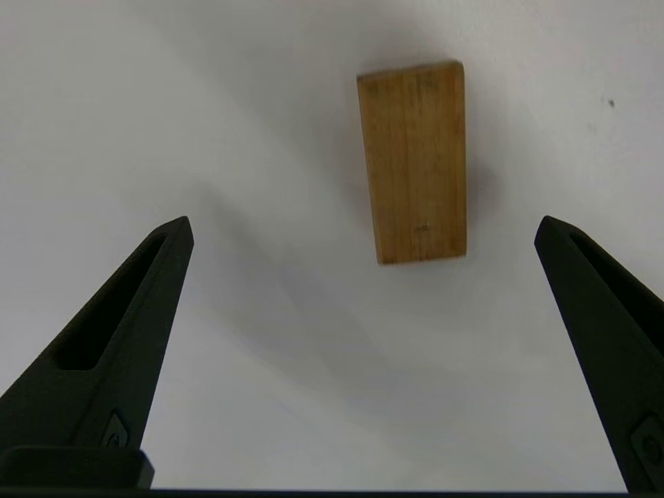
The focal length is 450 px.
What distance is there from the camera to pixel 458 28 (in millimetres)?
154

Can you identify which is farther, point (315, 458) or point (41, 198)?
point (315, 458)

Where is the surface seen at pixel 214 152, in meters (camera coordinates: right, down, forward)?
(-0.047, -0.038, 0.175)

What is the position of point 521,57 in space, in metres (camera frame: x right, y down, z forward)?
(0.066, -0.066, 0.157)

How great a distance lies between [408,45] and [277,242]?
0.299 feet

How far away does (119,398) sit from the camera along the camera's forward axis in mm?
81

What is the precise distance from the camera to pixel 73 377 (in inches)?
2.90

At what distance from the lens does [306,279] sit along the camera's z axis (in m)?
0.197

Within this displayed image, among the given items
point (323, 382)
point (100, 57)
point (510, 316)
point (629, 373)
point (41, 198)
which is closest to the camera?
point (629, 373)

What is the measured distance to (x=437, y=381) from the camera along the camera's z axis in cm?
21.9

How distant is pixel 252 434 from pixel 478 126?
186 millimetres

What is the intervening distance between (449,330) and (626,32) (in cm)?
13.1

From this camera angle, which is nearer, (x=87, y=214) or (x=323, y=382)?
(x=87, y=214)

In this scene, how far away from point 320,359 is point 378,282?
0.163ft

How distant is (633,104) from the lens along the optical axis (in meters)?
0.161

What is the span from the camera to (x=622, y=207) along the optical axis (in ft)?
0.579

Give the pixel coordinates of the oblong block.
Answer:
(413, 162)

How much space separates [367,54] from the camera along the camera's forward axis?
0.519 ft
